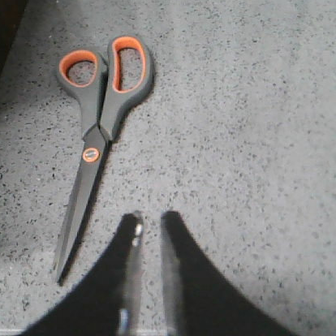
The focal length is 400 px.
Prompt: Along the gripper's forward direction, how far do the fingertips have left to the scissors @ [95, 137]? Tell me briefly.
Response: 155 mm in the pointing direction.

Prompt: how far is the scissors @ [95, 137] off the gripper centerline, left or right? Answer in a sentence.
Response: My estimate is 36 mm left.

